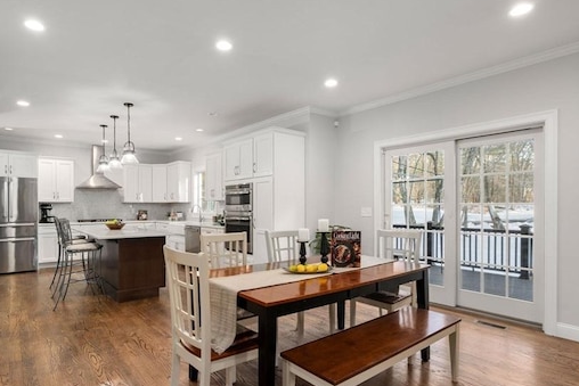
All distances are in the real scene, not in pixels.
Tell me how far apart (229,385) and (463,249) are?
3.14m

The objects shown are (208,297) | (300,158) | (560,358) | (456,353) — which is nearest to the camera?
(208,297)

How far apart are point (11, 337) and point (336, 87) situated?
4.25 m

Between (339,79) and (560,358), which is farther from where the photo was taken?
(339,79)

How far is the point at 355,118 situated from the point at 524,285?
2843mm

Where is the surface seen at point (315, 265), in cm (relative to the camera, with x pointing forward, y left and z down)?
(253, -18, 53)

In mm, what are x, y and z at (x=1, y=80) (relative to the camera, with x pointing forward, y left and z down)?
(3650, 3174, -1243)

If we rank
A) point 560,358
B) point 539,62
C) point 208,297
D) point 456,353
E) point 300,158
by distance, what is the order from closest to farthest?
point 208,297 < point 456,353 < point 560,358 < point 539,62 < point 300,158

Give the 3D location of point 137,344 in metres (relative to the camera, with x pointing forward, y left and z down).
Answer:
(2.92, 1.35, 1.34)

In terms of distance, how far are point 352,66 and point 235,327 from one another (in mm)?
2869

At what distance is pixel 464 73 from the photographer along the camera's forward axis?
3931mm

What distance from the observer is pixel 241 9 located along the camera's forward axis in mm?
2555

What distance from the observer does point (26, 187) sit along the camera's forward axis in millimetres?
5996

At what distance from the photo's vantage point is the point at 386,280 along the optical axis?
2.43 metres

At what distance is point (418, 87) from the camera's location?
4308mm

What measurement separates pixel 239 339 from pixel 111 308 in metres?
2.81

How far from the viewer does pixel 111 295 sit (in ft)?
14.6

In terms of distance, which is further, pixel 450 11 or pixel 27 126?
pixel 27 126

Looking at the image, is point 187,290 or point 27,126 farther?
point 27,126

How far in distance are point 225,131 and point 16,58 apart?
11.5 ft

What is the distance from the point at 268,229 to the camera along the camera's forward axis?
15.9 ft

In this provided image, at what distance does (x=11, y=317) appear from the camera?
3550 millimetres

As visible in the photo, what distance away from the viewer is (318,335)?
3.20 meters
